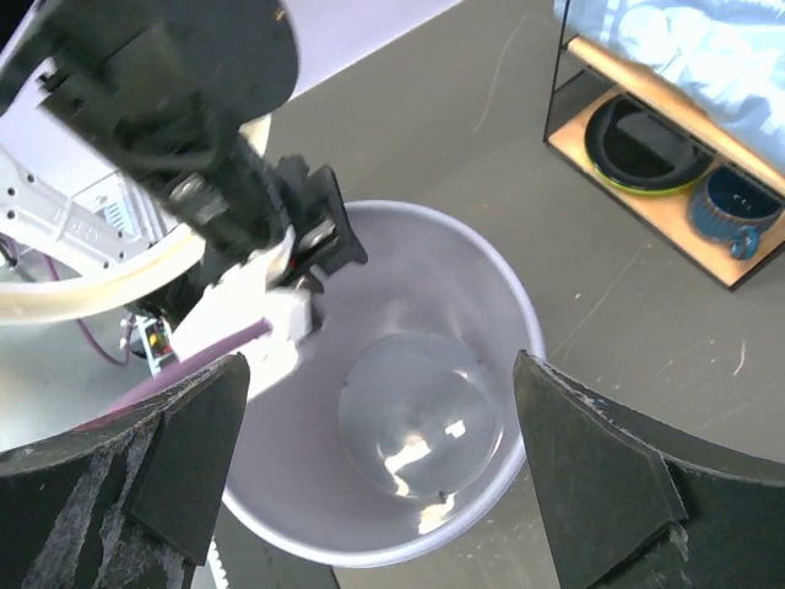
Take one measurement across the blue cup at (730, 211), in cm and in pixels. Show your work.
True span ~ 7.9 cm
Edges: (696, 189), (762, 233)
Span in the image = sqrt((762 - 696)**2 + (233 - 189)**2) = 79 px
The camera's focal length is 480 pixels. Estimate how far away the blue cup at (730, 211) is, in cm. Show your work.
Distance = focal length * true span / span in the image = 480 * 7.9 / 79 = 48.0 cm
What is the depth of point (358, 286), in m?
0.482
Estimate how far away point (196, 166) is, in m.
0.205
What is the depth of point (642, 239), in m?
0.584
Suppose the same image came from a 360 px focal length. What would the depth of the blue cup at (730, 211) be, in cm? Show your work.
Distance = focal length * true span / span in the image = 360 * 7.9 / 79 = 36.0 cm
